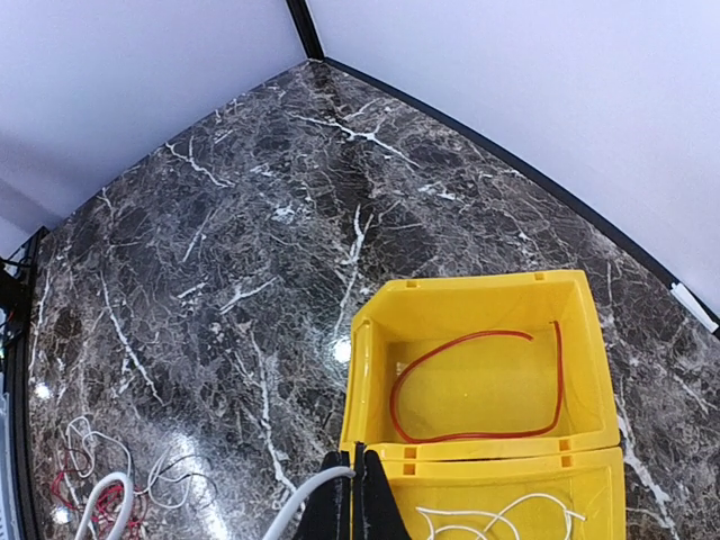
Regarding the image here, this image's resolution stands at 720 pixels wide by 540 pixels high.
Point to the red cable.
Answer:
(479, 334)

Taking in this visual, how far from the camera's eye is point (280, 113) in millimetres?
605

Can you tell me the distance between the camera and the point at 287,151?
53.0cm

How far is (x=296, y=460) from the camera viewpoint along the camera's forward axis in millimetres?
285

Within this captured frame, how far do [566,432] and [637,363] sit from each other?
9.2 cm

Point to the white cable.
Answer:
(304,491)

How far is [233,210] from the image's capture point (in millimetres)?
484

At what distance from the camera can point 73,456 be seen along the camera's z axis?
1.084 ft

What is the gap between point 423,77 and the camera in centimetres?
50.6

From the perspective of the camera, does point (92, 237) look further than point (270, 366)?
Yes

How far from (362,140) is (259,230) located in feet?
0.608

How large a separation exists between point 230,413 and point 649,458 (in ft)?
1.169

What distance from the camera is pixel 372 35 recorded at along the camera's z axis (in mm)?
541

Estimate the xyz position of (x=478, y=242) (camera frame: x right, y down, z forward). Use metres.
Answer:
(0.126, -0.028, 0.361)

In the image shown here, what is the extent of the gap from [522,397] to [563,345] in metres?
0.051

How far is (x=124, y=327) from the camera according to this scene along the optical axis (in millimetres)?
420

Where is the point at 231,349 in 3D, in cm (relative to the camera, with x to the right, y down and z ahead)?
(-11.7, 7.7, 36.4)

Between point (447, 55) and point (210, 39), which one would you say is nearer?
point (447, 55)

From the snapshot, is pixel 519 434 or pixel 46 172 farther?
pixel 46 172
